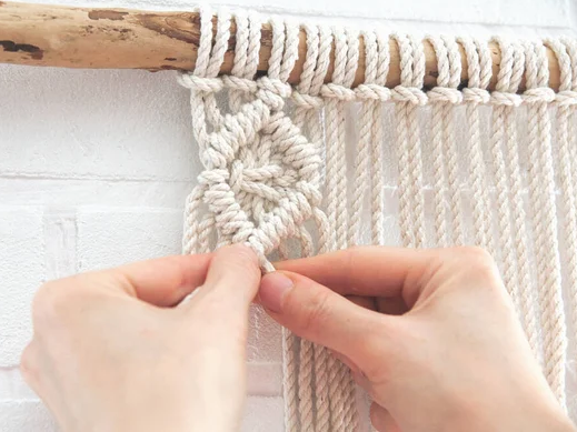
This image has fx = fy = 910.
distance from the rope knot at <200, 83> to the cotton cord at <544, 214> is roughly 18 cm
The span of the rope knot at <200, 83> along its longest direction is 2 cm.
The scene depth at the cotton cord at <544, 214> is 44 cm.
